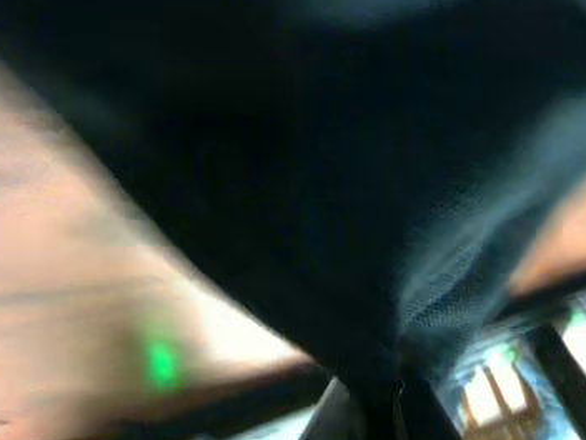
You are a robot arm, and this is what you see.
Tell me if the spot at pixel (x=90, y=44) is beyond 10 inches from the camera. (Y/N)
N

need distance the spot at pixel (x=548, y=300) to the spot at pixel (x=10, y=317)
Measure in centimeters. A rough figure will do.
Around 30 centimeters.

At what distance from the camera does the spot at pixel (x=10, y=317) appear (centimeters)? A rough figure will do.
23 centimeters.

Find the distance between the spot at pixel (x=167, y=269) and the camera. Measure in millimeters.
Maybe 236 millimeters.

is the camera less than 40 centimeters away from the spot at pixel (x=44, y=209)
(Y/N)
Y

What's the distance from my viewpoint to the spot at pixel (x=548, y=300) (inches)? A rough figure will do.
It's roughly 14 inches from the lens.

